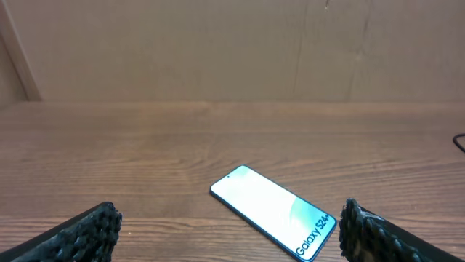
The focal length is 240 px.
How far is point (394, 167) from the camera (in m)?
0.384
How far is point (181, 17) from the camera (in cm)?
53.2
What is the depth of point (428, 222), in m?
0.292
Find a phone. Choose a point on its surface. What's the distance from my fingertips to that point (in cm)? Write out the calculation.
Where the fingertips would meet: pixel (230, 215), depth ≈ 9.5 cm
Phone: pixel (298, 225), depth ≈ 28.0 cm
Forward = object depth − fingertip depth = 28.0 − 9.5 = 18.5 cm
Right of the fingertips ≈ 7.8 cm
Down from the fingertips ≈ 7.8 cm
Distance = √(forward² + right² + down²) = √(18.5² + 7.8² + 7.8²) = 21.5 cm
